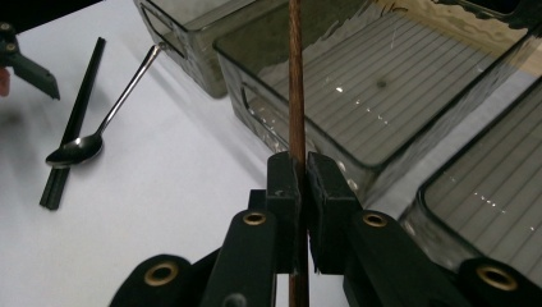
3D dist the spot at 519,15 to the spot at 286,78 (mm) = 224
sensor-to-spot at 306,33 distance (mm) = 271
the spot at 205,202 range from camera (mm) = 219
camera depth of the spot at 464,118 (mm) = 230
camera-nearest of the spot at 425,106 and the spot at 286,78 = spot at 425,106
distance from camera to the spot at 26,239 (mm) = 217
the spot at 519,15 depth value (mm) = 259
